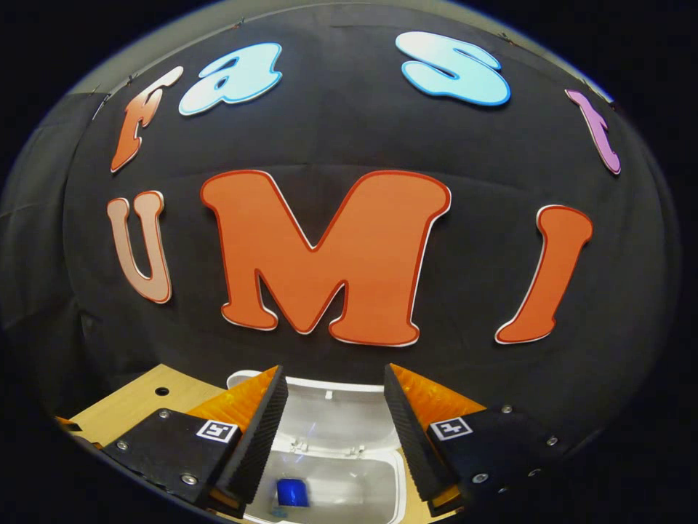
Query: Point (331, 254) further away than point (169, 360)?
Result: No
